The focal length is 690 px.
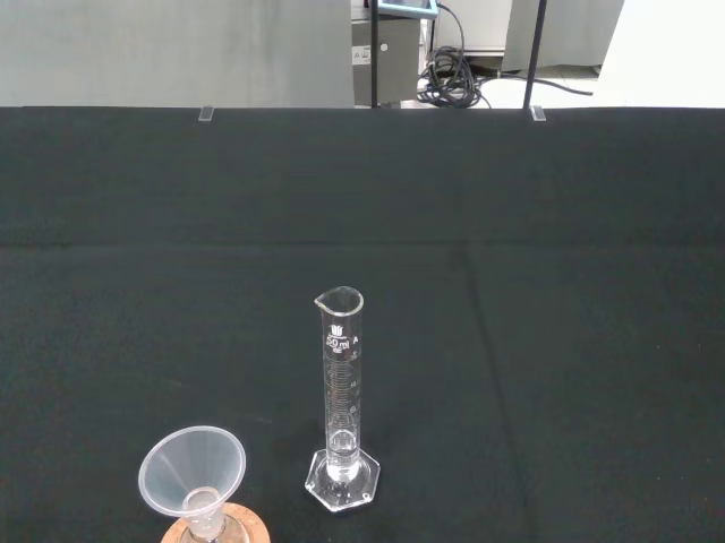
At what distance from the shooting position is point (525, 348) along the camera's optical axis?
676 millimetres

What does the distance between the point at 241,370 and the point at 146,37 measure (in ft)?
2.779

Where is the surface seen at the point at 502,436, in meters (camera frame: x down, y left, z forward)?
(0.141, -0.118, 0.598)

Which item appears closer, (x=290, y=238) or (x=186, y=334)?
(x=186, y=334)

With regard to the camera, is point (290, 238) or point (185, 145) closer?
point (290, 238)

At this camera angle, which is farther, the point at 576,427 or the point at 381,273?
the point at 381,273

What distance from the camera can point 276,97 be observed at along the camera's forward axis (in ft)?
4.442

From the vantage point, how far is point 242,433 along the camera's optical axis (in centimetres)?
59.4

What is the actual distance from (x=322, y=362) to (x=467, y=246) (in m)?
0.242

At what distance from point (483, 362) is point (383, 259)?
7.00 inches

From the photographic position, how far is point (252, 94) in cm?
134.4

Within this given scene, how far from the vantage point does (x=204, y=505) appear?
1.382 ft

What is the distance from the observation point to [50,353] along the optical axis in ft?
2.160

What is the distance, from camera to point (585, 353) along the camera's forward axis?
673 millimetres

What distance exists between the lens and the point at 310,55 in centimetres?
130.8

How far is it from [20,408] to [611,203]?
69.0cm

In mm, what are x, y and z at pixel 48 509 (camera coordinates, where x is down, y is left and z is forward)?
(183, 244, 537)

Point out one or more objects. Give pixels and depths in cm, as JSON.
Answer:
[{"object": "cylinder", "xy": [341, 397], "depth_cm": 48.1}, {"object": "funnel", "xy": [193, 471], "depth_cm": 44.2}]
